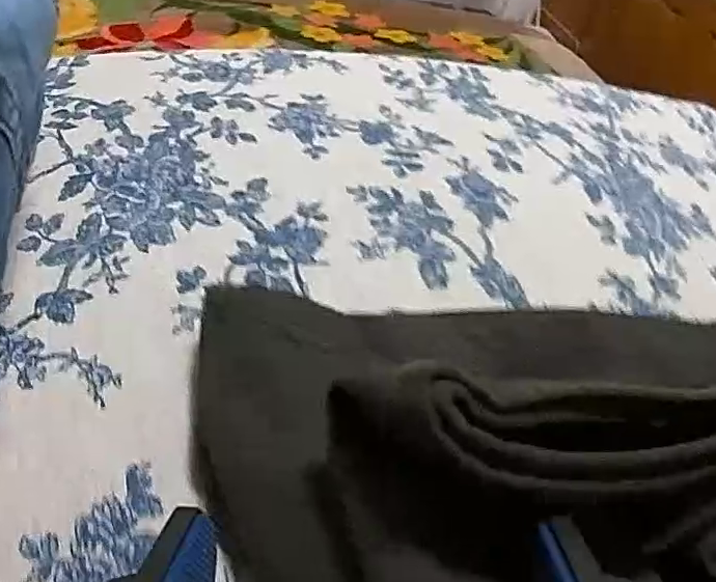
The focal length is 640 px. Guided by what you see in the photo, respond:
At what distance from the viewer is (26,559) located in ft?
0.408

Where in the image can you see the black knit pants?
[594, 459]

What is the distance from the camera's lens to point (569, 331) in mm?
197

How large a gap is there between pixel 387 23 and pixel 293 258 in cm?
114.5

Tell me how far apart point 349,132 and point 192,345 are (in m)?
0.146

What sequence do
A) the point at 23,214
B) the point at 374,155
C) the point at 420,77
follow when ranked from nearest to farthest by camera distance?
the point at 23,214, the point at 374,155, the point at 420,77

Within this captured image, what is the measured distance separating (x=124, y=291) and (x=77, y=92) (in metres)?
0.146

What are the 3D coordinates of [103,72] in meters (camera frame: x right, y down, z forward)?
(-0.130, -0.116, 0.302)

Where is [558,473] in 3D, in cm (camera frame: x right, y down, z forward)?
(4.0, 3.6, 12.1)

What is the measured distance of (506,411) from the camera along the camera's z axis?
12.9cm

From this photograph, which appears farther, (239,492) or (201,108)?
(201,108)

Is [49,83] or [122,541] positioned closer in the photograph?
[122,541]

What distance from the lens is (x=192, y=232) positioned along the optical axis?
21.8 centimetres

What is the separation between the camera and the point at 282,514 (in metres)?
0.141

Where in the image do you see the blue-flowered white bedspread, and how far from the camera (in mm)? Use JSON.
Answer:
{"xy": [490, 166], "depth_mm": 291}

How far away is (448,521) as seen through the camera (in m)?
0.128

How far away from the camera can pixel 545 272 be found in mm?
239

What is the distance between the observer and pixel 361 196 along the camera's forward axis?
25.2 centimetres

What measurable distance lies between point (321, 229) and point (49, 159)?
118mm
